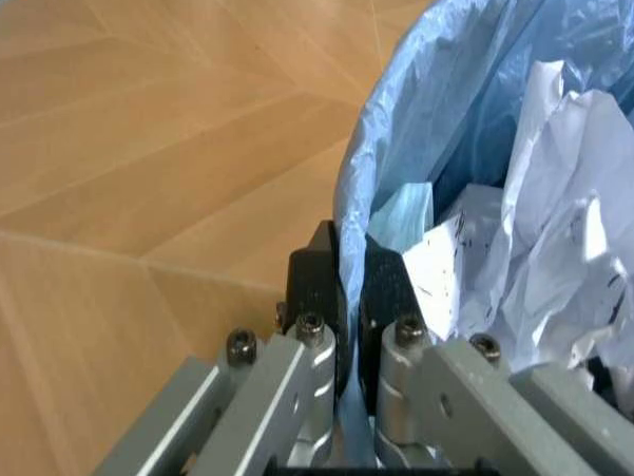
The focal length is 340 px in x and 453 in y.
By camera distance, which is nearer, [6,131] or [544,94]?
[544,94]

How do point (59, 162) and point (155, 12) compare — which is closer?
point (59, 162)

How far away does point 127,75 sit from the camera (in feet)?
2.184

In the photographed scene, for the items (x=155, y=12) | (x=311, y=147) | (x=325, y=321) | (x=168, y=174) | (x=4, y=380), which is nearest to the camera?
(x=325, y=321)

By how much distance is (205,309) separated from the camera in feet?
1.527

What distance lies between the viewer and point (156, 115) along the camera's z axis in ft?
2.063

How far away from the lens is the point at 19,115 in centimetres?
55.9

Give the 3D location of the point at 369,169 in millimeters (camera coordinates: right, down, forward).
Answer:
(18, -17, 116)

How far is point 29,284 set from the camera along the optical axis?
0.430m

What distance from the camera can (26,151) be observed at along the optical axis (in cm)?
52.8

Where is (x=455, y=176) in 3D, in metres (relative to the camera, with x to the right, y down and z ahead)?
(0.084, -0.028, 0.208)

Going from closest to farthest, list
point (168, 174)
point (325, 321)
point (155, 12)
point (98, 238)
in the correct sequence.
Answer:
point (325, 321)
point (98, 238)
point (168, 174)
point (155, 12)

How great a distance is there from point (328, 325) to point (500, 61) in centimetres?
14.7

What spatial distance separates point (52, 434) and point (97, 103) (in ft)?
1.433

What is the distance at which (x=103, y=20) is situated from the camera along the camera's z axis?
737 mm

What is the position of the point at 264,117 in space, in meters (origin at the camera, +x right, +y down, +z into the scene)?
(-0.106, -0.183, 0.695)

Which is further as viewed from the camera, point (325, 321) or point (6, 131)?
point (6, 131)

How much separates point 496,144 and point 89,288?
0.482 meters

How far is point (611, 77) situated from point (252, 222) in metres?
0.458

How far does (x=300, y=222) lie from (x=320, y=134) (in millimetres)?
191

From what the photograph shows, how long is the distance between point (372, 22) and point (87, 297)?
0.932 metres

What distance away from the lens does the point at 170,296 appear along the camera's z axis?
464 millimetres

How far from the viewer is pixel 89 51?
2.217 feet
